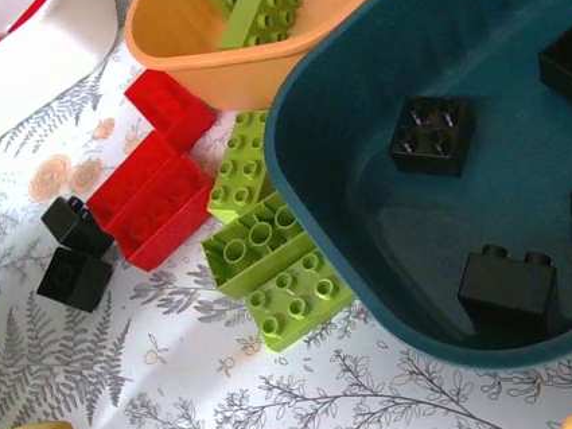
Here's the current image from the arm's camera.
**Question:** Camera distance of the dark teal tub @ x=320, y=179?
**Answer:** 25.2 centimetres

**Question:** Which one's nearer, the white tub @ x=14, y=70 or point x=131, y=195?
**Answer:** point x=131, y=195

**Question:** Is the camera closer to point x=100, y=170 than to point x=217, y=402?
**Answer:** no

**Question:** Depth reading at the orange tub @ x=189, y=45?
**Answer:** 35.2 centimetres

